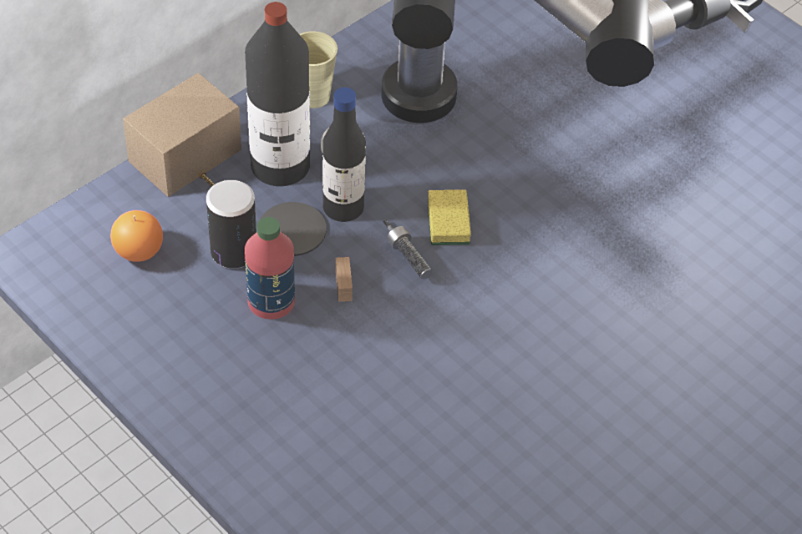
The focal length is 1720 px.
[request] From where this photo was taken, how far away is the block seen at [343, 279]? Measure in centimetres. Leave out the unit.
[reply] 238
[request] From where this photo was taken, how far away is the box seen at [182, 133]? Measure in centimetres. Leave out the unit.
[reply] 245
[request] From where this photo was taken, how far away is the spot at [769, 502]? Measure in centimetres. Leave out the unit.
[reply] 222
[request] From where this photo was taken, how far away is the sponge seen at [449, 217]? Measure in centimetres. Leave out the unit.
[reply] 247
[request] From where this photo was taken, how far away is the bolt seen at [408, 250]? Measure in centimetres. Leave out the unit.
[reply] 243
